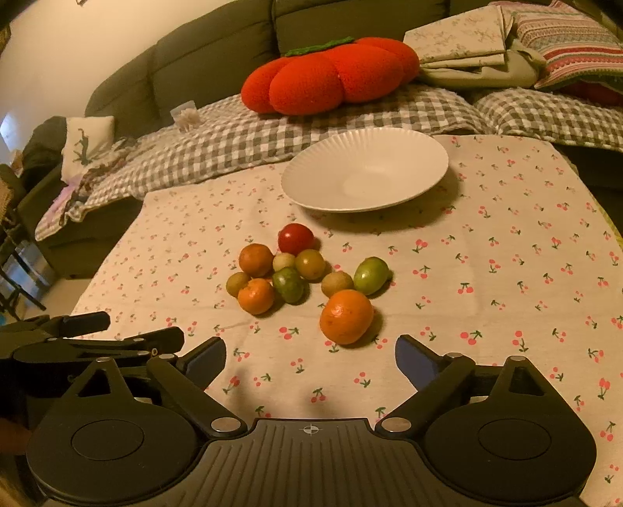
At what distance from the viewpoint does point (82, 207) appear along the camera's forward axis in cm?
69.4

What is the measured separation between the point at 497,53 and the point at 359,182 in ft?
1.417

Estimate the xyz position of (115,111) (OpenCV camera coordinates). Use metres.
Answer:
(-0.914, -0.733, 0.966)

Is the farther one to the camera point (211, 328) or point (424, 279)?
point (211, 328)

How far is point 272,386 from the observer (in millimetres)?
219

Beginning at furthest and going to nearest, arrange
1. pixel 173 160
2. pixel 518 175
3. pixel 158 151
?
1. pixel 158 151
2. pixel 173 160
3. pixel 518 175

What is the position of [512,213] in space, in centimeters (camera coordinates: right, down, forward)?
(22.3, -6.2, 26.5)

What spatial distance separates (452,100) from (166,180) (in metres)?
0.600

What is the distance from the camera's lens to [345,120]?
44.8 cm

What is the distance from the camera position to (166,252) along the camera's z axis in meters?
0.404

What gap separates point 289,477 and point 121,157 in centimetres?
117.6

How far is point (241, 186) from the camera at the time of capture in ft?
1.551

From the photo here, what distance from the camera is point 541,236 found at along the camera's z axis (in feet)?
0.767

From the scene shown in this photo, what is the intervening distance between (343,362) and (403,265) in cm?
10.8

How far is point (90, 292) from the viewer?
1.325ft

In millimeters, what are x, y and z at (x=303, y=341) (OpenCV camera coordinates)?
(-8, 60, 241)

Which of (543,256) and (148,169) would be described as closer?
(543,256)

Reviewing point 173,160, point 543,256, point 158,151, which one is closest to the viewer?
point 543,256

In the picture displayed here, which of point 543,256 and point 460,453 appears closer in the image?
point 460,453

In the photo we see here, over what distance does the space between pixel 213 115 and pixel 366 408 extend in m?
0.856

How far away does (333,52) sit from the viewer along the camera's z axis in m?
0.408

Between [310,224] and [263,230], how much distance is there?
6.2 cm

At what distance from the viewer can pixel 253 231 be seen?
14.30 inches
